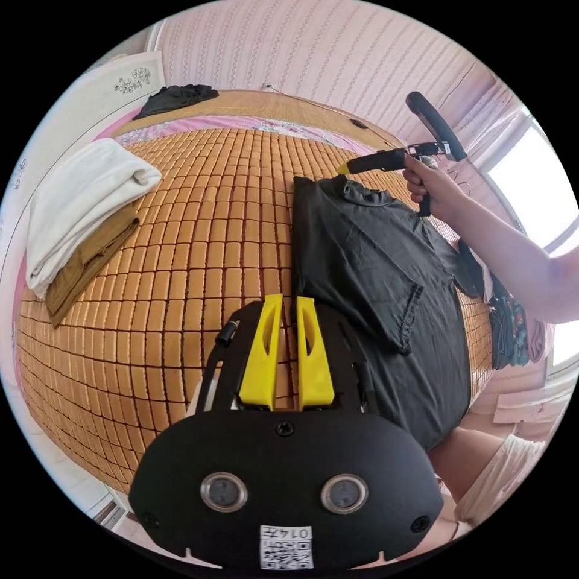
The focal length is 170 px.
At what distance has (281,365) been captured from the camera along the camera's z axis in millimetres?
178

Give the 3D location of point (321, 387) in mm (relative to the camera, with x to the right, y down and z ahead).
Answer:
(12, 38, 64)

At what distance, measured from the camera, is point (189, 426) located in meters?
0.042

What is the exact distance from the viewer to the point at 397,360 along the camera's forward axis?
0.689 feet

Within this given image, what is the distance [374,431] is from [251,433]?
0.134ft

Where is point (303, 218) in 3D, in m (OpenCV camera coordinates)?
(0.017, -0.114, 0.235)

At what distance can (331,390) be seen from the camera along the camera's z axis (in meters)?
0.062

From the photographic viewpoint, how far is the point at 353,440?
4.0 cm

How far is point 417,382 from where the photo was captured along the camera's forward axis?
8.08 inches

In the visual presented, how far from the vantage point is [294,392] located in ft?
0.560

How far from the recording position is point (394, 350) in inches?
8.31

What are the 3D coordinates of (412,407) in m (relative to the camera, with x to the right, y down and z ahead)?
(0.189, 0.175, 0.190)

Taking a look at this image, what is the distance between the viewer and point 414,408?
19.0 centimetres
